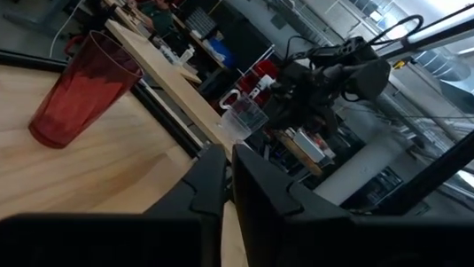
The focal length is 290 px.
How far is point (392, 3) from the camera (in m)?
3.341
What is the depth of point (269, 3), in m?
4.604
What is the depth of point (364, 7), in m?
3.526
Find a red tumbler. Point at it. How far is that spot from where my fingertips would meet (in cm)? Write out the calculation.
Where the fingertips would meet: pixel (229, 160), depth ≈ 11.0 cm
Red tumbler: pixel (101, 73), depth ≈ 36.4 cm
Ahead = object depth - fingertip depth = 36.4 - 11.0 = 25.4 cm
Right of the fingertips ≈ -13.9 cm
Down from the fingertips ≈ -6.6 cm
Distance = √(ahead² + right² + down²) = √(25.4² + (-13.9)² + (-6.6)²) = 29.7 cm
